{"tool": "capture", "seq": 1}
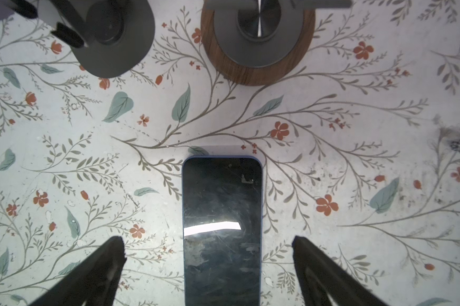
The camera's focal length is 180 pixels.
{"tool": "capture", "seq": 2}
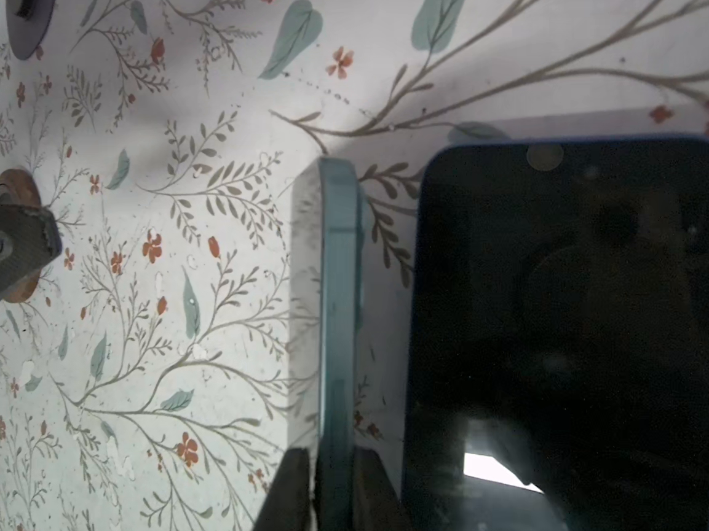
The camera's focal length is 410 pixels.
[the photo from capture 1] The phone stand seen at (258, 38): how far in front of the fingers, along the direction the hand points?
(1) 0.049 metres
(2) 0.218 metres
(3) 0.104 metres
3
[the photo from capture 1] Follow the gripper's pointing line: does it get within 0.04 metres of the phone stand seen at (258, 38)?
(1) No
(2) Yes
1
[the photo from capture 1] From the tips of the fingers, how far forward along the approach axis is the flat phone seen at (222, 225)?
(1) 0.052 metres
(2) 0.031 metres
1
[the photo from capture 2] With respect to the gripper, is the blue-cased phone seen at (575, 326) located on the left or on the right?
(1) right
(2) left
1
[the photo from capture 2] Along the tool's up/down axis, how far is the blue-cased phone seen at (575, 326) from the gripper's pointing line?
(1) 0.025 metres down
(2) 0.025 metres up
2
